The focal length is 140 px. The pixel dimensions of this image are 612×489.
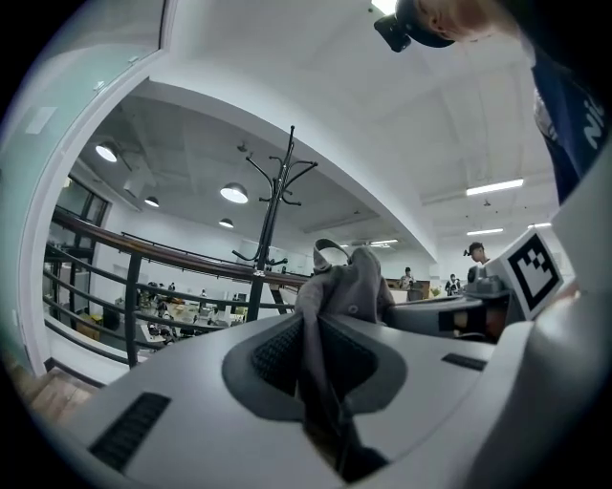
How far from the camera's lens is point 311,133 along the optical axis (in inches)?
49.98

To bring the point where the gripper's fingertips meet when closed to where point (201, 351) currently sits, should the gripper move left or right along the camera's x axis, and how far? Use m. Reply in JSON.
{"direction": "left", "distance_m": 0.056}

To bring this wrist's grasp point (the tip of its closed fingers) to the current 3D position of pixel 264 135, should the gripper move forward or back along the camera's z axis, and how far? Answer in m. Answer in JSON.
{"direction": "forward", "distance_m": 1.008}

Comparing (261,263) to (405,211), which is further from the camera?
(405,211)

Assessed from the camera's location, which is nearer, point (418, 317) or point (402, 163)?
point (418, 317)

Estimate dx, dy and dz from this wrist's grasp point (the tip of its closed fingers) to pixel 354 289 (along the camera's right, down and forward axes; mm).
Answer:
(31, -15, 4)

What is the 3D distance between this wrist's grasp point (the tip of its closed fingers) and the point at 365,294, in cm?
4.1

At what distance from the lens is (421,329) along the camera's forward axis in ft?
0.326

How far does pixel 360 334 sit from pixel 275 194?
0.699 meters

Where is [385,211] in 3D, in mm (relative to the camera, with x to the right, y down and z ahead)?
(1253, -512, 2115)

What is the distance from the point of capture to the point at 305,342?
93 millimetres

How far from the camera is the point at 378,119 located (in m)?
1.810

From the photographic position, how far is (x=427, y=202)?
10.803 ft

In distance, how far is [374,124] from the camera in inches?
74.98

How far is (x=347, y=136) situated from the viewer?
66.48 inches

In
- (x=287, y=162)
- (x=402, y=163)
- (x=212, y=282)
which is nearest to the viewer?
(x=287, y=162)

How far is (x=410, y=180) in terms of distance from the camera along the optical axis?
2.902 meters

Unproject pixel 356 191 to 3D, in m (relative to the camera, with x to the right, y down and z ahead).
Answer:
(0.639, -0.683, 1.778)

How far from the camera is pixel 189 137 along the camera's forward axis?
2046 millimetres

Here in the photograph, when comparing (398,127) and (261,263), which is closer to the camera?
(261,263)

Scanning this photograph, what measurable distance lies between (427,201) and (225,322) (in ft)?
27.184

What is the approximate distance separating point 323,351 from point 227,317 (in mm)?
6891

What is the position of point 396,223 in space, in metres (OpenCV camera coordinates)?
(1.645, -0.379, 2.413)

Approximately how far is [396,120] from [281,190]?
8.552 ft

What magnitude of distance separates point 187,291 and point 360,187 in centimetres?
678.1

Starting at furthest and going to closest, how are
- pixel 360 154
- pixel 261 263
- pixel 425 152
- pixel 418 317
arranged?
pixel 425 152 → pixel 360 154 → pixel 261 263 → pixel 418 317

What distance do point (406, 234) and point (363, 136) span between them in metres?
2.179
